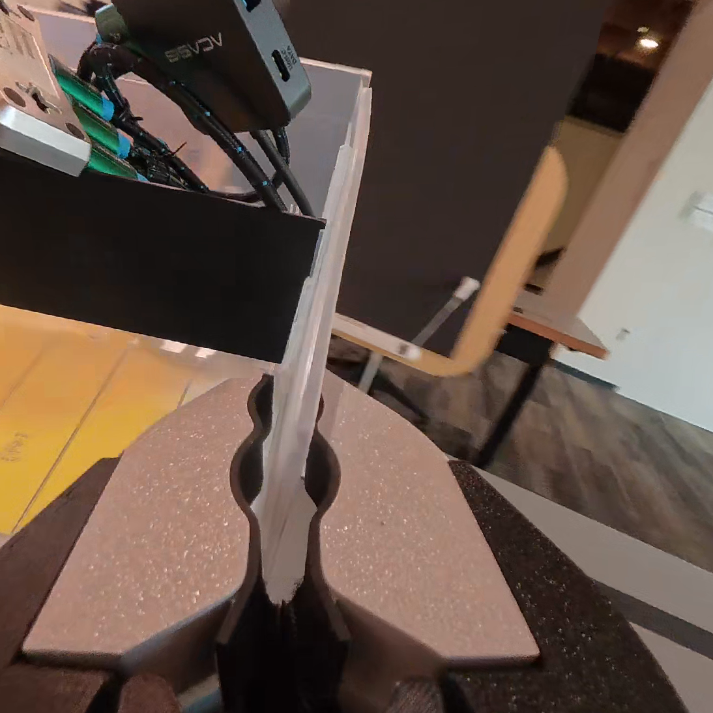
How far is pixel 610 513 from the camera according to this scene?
2.505 m

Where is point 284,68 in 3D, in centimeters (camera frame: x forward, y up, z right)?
(17.6, 9.0, -2.5)

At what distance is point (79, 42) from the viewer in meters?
0.295

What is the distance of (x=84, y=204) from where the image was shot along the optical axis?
0.194 meters

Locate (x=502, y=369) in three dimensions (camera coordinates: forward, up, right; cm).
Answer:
(416.5, -13.3, 106.2)

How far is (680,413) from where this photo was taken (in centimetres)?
469.1

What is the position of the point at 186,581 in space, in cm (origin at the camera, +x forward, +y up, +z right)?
(6.7, -3.1, -2.4)

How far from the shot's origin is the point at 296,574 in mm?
328

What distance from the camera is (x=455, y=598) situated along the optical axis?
0.071 meters

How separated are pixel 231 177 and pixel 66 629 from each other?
1.024ft

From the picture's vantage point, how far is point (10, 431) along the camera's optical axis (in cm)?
19.3

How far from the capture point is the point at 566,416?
364.2cm

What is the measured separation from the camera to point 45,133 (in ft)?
0.542
